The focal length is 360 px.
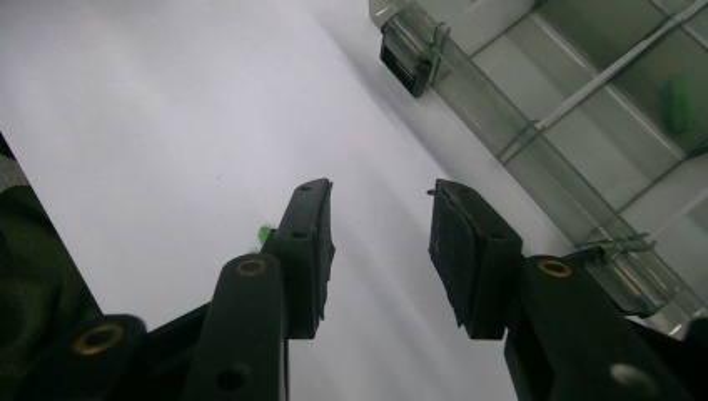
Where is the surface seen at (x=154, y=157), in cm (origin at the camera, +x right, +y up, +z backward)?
(-9.7, 2.1, -17.6)

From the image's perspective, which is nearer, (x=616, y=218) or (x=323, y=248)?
(x=323, y=248)

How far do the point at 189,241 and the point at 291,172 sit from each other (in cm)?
5.6

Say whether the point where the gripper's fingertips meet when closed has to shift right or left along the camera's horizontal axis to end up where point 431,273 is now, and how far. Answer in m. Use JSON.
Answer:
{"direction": "right", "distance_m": 0.025}

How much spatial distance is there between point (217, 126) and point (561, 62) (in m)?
0.165

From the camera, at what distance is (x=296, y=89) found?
0.177 metres

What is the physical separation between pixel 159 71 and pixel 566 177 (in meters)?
0.191

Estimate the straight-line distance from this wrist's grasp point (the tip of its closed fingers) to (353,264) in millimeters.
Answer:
52

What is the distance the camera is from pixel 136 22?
191 mm

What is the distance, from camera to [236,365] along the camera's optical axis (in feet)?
0.169

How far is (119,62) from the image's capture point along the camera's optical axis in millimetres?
187

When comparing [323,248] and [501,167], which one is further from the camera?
[501,167]

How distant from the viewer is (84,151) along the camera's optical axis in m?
0.179

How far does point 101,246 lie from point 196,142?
0.065 m

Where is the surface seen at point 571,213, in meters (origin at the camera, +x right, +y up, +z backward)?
(0.080, -0.005, -0.132)

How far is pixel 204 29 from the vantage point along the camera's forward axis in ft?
0.614

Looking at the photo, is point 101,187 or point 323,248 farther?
point 101,187

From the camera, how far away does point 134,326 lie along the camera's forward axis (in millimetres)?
60

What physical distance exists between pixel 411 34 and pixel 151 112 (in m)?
0.132

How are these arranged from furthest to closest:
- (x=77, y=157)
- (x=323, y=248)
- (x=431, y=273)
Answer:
(x=77, y=157) → (x=431, y=273) → (x=323, y=248)

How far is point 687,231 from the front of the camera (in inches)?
5.87

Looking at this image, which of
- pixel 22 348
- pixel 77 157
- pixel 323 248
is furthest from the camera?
pixel 22 348

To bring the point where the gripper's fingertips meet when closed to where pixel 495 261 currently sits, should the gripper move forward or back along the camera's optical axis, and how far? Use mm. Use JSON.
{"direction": "back", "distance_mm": 44}

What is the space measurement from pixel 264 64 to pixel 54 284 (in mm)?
199

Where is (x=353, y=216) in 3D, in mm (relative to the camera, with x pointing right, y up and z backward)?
(0, -7, -163)

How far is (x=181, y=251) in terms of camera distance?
0.166 m

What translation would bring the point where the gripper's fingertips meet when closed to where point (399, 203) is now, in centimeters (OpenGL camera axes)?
(1.2, 0.5, -5.0)
